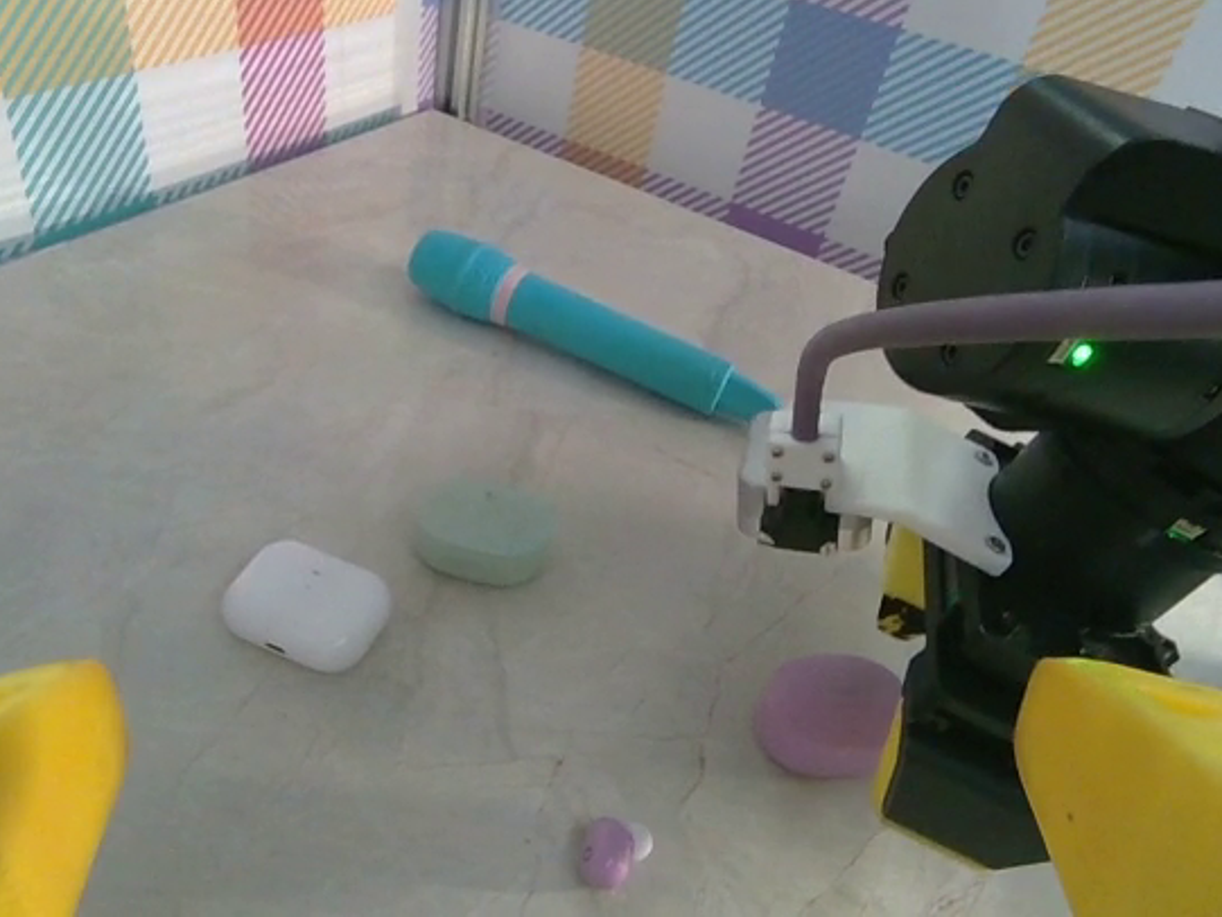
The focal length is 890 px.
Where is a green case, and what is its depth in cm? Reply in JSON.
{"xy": [486, 529], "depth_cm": 37.4}
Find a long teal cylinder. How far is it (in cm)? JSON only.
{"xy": [579, 319], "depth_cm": 50.7}
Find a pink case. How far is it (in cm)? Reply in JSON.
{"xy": [830, 708], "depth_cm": 33.3}
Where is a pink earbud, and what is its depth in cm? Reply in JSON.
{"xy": [611, 850], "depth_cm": 28.5}
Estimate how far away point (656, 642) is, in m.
0.371
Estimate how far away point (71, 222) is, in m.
0.577
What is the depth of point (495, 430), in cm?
46.5
